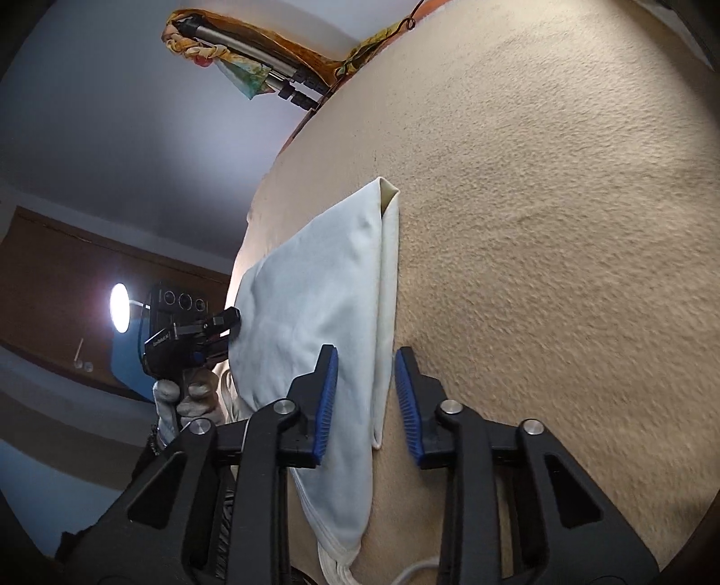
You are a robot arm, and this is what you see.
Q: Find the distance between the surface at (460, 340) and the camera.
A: approx. 5 in
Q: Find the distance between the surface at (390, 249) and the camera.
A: approx. 6 in
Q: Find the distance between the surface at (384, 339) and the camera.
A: approx. 6 in
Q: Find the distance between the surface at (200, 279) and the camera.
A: approx. 62 in
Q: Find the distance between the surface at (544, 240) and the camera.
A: approx. 4 in
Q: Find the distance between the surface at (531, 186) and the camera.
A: approx. 4 in
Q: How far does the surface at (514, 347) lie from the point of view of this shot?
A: approx. 4 in
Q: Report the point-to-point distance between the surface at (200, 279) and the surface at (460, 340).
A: approx. 71 in
